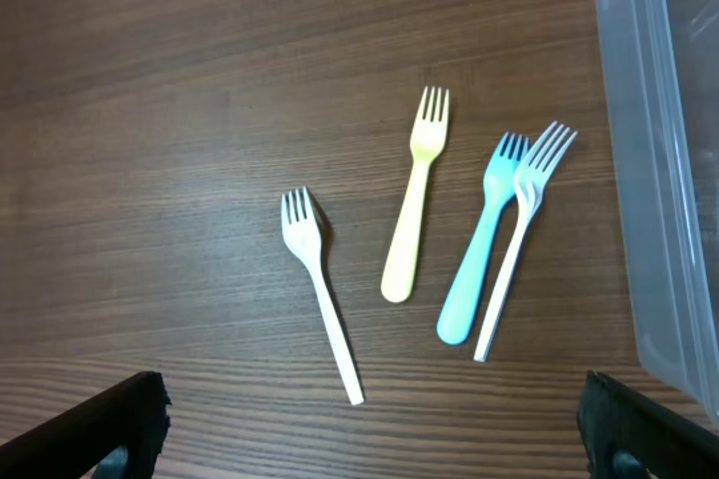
If the arm on the image's right takes whichever of the two is further right, which does it take, the blue fork at [464, 294] or the thin white fork at [301, 234]?
Options: the blue fork | the thin white fork
Answer: the blue fork
Would a block dropped immediately to the image-left of the blue fork at [464, 294] crowd the space between the blue fork at [464, 294] and the thin white fork at [301, 234]?
Options: yes | no
Answer: yes
